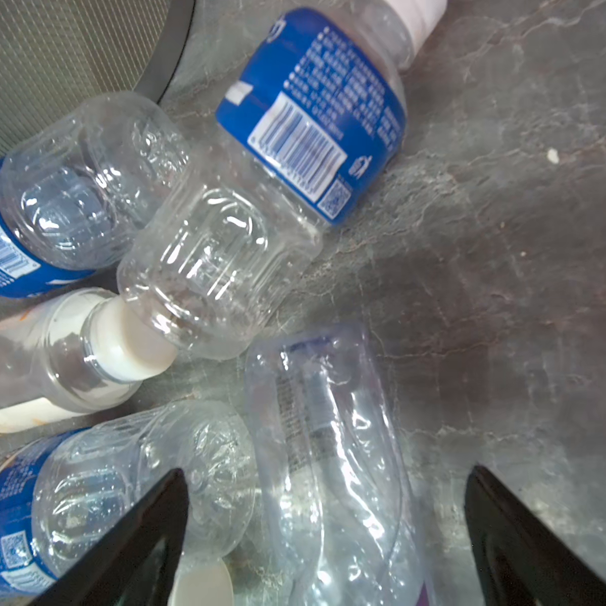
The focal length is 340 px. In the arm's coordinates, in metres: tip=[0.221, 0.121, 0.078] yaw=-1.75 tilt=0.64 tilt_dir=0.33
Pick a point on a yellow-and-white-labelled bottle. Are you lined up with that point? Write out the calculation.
Yellow-and-white-labelled bottle: pixel (16, 366)
Where the gripper would land, going straight down: (369, 422)
Gap right in the image ~ -0.149 m
Gap up in the image ~ 0.025 m
Image right, in the arm's axes = (cos(yaw), sin(yaw)) = (cos(-1.75), sin(-1.75)) = (-0.178, -0.984)
Image up, in the arm's axes = (-sin(yaw), cos(yaw)) = (0.984, -0.178)
Move = gap right * image right + gap up * image up = -0.149 * (-0.178, -0.984) + 0.025 * (0.984, -0.178) = (0.051, 0.142) m
Target = tip + move = (0.221, 0.121) + (0.051, 0.142) = (0.272, 0.263) m
Distance to move = sqrt(0.051**2 + 0.142**2) = 0.151 m
Lined up (within 0.02 m)? 0.151 >= 0.02, so no
